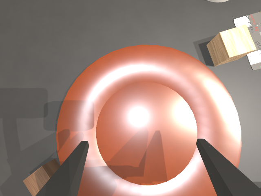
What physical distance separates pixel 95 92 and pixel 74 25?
0.12 metres

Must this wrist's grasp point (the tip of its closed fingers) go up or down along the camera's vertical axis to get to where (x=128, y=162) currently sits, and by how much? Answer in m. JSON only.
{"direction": "down", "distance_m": 0.051}

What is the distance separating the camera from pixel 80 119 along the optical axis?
0.21 metres

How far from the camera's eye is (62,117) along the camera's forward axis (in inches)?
8.17

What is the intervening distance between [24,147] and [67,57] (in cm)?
15.4

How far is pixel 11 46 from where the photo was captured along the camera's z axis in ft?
0.78

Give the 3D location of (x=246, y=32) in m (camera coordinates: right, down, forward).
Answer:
(0.150, -0.085, 0.186)

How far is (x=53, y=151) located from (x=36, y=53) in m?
0.16

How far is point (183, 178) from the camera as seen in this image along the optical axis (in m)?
0.20

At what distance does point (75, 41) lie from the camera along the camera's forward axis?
0.23m

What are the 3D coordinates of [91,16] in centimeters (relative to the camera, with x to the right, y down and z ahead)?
(-6.4, -13.4, 23.7)

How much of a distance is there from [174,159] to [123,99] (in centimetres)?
11.4

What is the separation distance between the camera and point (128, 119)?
8.38 inches

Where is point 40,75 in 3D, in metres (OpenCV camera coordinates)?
(-0.143, -0.036, 0.230)

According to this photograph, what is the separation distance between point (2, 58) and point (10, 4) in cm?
9.4

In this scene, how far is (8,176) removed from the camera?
8.48 inches

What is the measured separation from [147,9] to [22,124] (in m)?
0.27

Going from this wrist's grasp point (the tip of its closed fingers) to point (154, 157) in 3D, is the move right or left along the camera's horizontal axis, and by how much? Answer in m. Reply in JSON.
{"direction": "right", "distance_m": 0.024}

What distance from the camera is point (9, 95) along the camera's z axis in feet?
0.75

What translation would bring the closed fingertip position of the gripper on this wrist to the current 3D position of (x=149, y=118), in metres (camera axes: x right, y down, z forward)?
(0.017, -0.012, 0.076)

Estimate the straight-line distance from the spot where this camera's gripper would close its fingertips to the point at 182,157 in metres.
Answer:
0.10

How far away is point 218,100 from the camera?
0.664 ft
